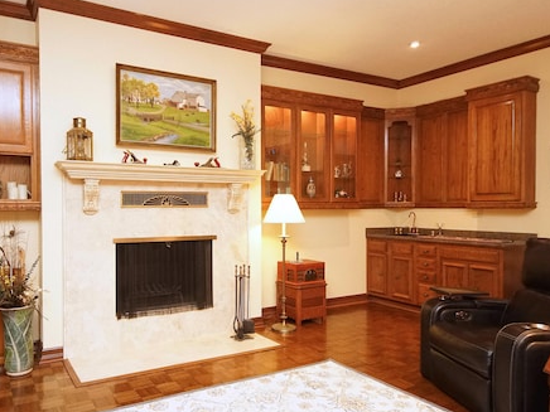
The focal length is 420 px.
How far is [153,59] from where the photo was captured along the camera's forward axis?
12.7 feet

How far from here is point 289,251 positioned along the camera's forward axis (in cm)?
521

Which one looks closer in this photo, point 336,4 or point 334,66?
point 336,4

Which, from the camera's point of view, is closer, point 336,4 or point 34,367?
point 34,367

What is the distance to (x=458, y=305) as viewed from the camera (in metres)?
3.29

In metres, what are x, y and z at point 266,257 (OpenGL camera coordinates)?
(-0.11, -0.61, -4.96)

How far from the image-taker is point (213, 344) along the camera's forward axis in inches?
151

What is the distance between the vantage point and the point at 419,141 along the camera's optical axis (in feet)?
19.3

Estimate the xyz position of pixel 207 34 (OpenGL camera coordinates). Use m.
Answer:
(-0.68, 1.69, -4.15)

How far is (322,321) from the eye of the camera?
4.78m

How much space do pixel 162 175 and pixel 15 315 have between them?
64.2 inches

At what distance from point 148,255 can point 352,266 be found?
117 inches

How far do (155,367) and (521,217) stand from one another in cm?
415

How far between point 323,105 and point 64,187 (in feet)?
10.3

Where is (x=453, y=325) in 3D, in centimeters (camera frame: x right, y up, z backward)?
(125, -85, -308)

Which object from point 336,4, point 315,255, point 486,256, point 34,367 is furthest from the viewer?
point 315,255

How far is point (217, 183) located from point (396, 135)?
3.02m

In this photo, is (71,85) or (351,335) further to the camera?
(351,335)

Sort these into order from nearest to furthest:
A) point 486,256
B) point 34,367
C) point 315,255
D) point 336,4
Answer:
point 34,367 → point 336,4 → point 486,256 → point 315,255

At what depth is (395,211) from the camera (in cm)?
618

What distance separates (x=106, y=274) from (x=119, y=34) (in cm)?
214

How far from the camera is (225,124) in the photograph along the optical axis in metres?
4.28

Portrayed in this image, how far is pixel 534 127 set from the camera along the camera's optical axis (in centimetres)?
476
